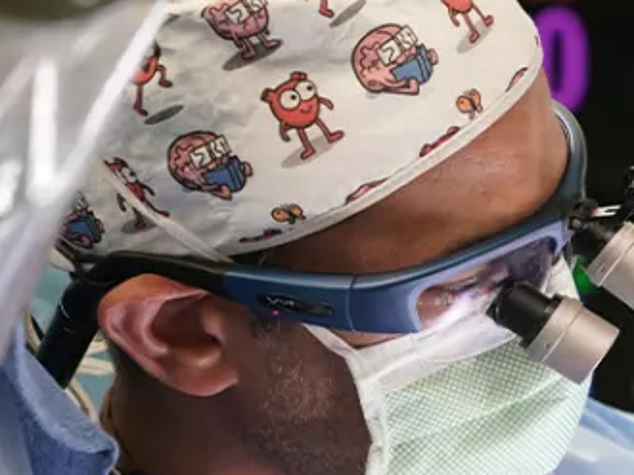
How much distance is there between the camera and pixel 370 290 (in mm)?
832

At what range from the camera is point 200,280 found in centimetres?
87

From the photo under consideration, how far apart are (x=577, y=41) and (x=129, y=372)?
1126 mm

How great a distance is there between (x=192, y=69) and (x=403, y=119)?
111mm

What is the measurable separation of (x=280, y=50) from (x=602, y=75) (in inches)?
47.6

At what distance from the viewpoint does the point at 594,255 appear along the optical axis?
87 cm

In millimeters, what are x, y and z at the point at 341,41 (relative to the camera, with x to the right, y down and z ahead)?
(13, -100, 839)

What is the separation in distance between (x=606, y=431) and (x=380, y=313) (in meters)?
0.34

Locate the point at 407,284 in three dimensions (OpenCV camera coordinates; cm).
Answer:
(5, 2, 83)

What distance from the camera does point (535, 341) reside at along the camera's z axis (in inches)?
32.9

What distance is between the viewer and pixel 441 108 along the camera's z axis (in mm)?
863

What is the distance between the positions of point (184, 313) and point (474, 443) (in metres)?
0.18

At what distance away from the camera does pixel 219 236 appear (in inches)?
34.6

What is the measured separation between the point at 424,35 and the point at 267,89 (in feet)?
0.29

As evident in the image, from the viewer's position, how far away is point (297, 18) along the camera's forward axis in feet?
2.71

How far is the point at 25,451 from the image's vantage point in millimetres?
681

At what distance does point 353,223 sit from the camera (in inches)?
34.6

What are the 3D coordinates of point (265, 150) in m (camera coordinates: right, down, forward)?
(-0.03, -0.04, 0.85)
